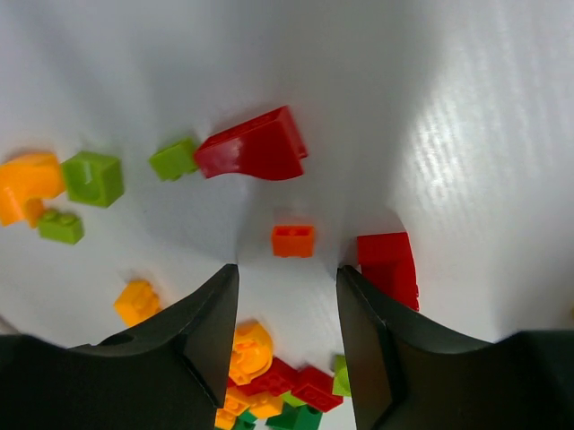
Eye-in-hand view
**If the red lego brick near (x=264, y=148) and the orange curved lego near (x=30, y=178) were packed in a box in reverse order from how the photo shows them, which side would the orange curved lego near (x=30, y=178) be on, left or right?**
right

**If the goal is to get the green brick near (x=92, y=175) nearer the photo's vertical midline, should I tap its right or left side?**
left

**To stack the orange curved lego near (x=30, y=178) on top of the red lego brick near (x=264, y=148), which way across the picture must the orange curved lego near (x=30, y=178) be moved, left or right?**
right

